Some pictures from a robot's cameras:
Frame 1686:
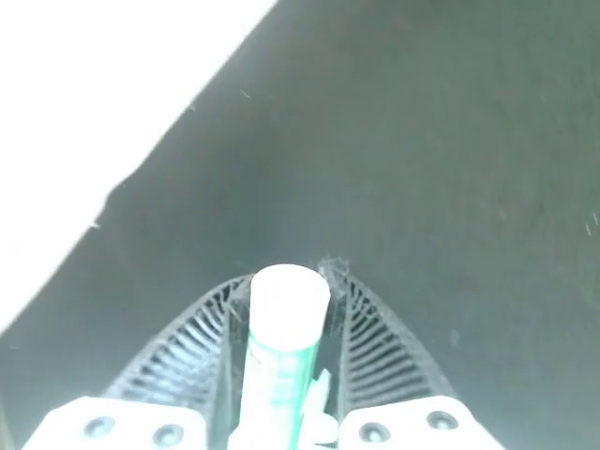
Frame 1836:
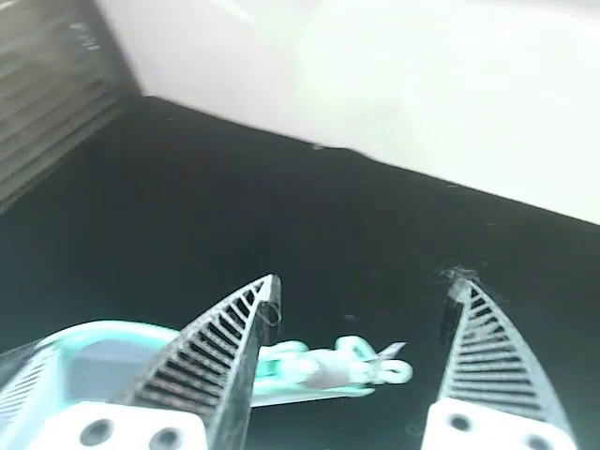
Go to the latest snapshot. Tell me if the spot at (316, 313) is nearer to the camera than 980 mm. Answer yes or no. yes
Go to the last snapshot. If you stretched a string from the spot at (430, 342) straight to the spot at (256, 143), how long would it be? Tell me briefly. Approximately 337 mm.
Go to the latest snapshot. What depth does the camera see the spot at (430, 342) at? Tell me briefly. Depth: 367 mm.
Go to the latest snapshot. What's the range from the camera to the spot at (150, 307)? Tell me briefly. Maybe 431 mm.
